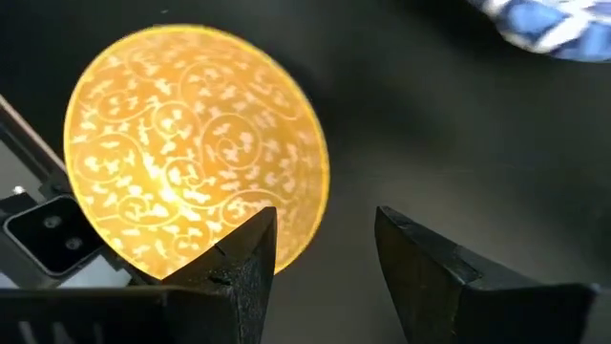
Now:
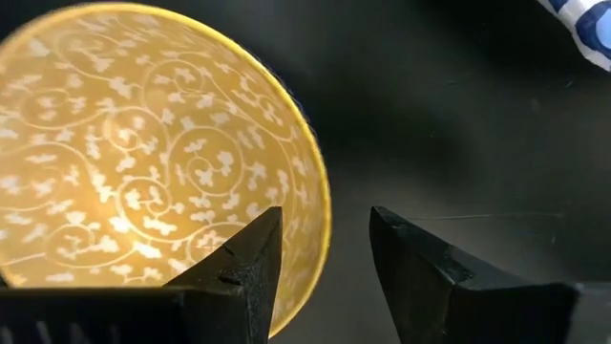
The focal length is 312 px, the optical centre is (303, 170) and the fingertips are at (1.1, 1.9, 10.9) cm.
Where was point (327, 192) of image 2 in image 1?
[326, 159]
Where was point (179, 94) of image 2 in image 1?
[208, 88]
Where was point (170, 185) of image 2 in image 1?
[203, 163]
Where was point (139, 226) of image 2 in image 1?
[181, 197]
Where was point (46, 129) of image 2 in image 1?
[112, 122]
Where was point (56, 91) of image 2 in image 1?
[120, 92]
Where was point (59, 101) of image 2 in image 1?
[121, 100]
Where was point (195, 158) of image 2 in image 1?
[222, 139]
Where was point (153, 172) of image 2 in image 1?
[189, 153]
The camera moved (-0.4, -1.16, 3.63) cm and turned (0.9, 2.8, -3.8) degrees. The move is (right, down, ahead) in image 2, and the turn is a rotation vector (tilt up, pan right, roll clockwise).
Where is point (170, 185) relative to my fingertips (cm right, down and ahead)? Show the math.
Match in image 1: (203, 163)
Lens distortion: small
Without the rotation = (203, 163) rotated by (-0.9, -2.8, 3.8) degrees = (186, 161)
Parallax in y = 161 − 185 = -24 px
Pixels from centre = 161 − 170 = -9 px
Depth = (focal length × move down − pixels from centre × move ahead) / parallax = (312 × (-1.16) − (-9) × 3.63) / (-24) = (-361.92 − (-32.67)) / (-24) = -329.25 / (-24) = 13.7 cm
Right of the camera = (x − centre x) × depth / focal length = (170 − 303) × 13.7 / 312 = -5.8 cm
Down from the camera = (y − centre y) × depth / focal length = (185 − 170) × 13.7 / 312 = 0.7 cm
From the fingertips = (right, down, depth) − fingertips = (-5.8, 0.7, 13.7) − (1.1, 1.9, 10.9) = (-6.9, -1.2, 2.8) cm
Is that point where the fingertips would close? no
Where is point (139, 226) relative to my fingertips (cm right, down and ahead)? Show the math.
Match in image 1: (181, 197)
Lens distortion: small
Without the rotation = (181, 197) rotated by (-0.9, -2.8, 3.8) degrees = (161, 194)
Parallax in y = 194 − 226 = -32 px
Pixels from centre = 194 − 170 = 24 px
Depth = (focal length × move down − pixels from centre × move ahead) / parallax = (312 × (-1.16) − 24 × 3.63) / (-32) = (-361.92 − 87.12) / (-32) = -449.04 / (-32) = 14.0 cm
Right of the camera = (x − centre x) × depth / focal length = (139 − 303) × 14.0 / 312 = -7.4 cm
Down from the camera = (y − centre y) × depth / focal length = (226 − 170) × 14.0 / 312 = 2.5 cm
From the fingertips = (right, down, depth) − fingertips = (-7.4, 2.5, 14.0) − (1.1, 1.9, 10.9) = (-8.5, 0.6, 3.1) cm
Is that point where the fingertips would close? no
